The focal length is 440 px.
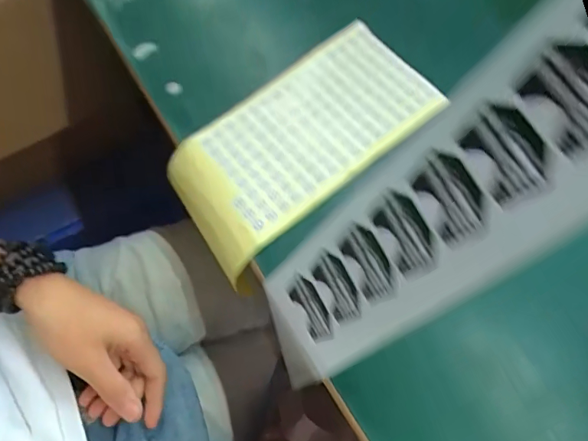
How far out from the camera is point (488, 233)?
0.580ft

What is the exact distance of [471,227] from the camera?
0.181m

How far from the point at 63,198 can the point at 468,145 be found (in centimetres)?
77.8

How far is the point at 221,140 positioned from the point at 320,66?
9.8 cm

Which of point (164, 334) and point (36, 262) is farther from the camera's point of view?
point (164, 334)

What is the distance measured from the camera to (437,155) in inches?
7.53

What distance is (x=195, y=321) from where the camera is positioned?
42.4 cm

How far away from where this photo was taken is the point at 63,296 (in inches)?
13.56

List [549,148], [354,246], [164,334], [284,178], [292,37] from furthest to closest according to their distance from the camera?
[292,37], [164,334], [284,178], [354,246], [549,148]

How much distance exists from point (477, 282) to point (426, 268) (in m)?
0.022

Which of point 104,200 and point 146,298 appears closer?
point 146,298

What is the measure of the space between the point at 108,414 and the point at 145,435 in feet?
0.148

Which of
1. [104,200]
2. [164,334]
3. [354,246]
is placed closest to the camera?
[354,246]

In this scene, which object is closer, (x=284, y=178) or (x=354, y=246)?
(x=354, y=246)

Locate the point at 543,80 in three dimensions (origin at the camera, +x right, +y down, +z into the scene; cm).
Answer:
(8.8, -4.9, 15.7)

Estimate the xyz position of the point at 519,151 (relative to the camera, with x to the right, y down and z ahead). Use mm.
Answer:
(84, -25, 165)

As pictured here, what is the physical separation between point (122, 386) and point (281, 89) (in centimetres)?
26.5

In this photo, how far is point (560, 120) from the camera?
0.505 feet

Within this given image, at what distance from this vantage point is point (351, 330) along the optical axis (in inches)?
9.59

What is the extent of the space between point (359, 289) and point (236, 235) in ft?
0.372

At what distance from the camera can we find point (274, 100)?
0.337m

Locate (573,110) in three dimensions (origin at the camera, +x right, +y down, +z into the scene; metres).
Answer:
(0.094, -0.037, 0.150)

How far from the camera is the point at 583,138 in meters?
0.148
